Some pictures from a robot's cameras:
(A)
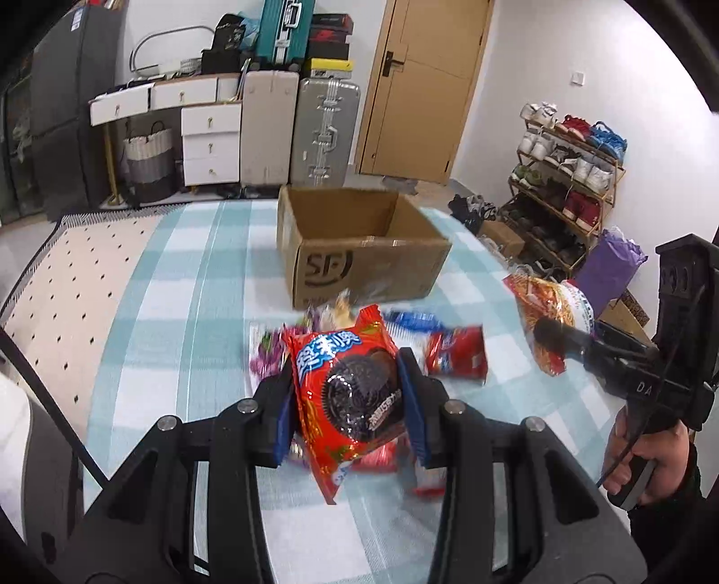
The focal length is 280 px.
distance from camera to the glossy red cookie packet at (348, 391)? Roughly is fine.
94 millimetres from the camera.
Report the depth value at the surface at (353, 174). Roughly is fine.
2632 millimetres, roughly.
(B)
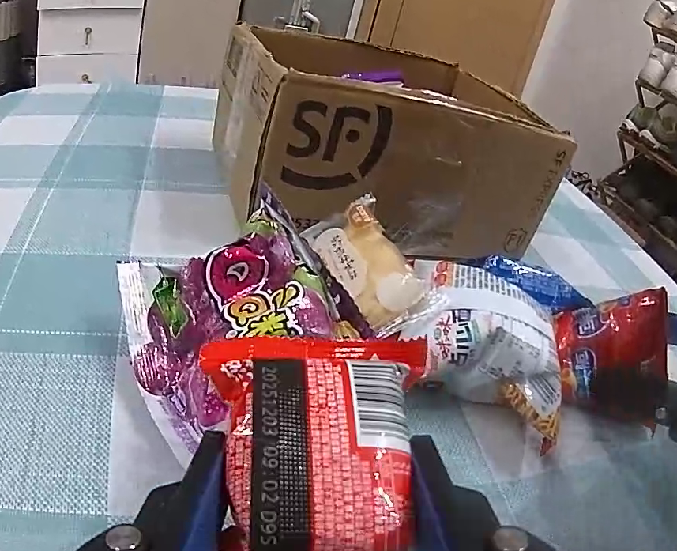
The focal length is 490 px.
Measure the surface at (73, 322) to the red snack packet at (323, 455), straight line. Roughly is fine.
Roughly 187 millimetres in a straight line.
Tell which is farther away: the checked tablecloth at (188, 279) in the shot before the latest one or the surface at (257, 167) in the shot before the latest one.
The surface at (257, 167) in the shot before the latest one is further away.
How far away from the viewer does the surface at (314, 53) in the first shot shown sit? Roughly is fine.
About 1415 millimetres.
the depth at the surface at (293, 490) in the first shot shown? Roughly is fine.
Roughly 215 millimetres from the viewpoint.
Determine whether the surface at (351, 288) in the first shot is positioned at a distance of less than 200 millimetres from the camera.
No.
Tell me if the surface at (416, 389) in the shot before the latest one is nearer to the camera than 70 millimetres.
No.
